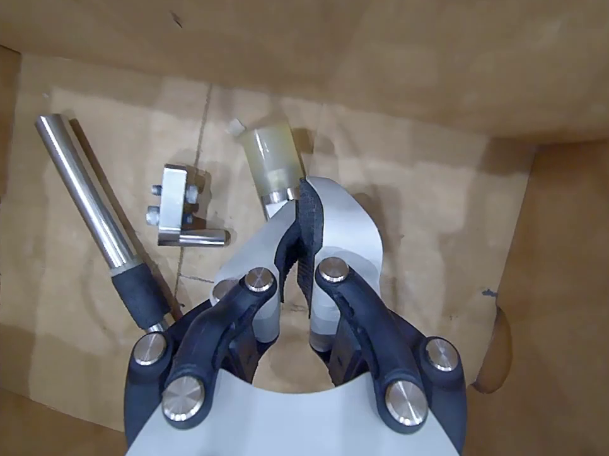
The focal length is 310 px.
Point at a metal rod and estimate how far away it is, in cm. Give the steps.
Location: (79, 177)
Edges: (46, 115), (125, 264)
Apparent span = sqrt((125 - 46)^2 + (264 - 115)^2) = 169 px
Actual span: about 8.6 cm
Depth = focal length * actual span / apparent span = 310 * 8.6 / 169 = 15.8 cm
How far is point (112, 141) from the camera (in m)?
0.165
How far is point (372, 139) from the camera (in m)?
0.155
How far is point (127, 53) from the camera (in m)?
0.136
